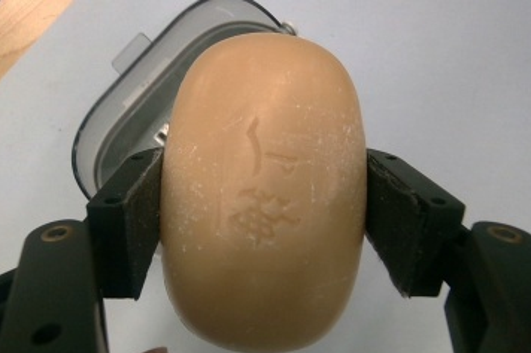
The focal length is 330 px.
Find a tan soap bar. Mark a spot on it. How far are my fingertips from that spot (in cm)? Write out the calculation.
Where the fingertips would meet: at (254, 164), depth ≈ 10.8 cm
Tan soap bar: at (263, 182), depth ≈ 8.1 cm
Forward = object depth - fingertip depth = 8.1 - 10.8 = -2.7 cm
Right of the fingertips ≈ 0.1 cm
Down from the fingertips ≈ 0.6 cm
Distance = sqrt(forward^2 + right^2 + down^2) = sqrt((-2.7)^2 + 0.1^2 + 0.6^2) = 2.8 cm
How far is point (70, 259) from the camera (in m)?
0.065
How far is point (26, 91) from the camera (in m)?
0.207
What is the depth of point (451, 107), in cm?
20.0
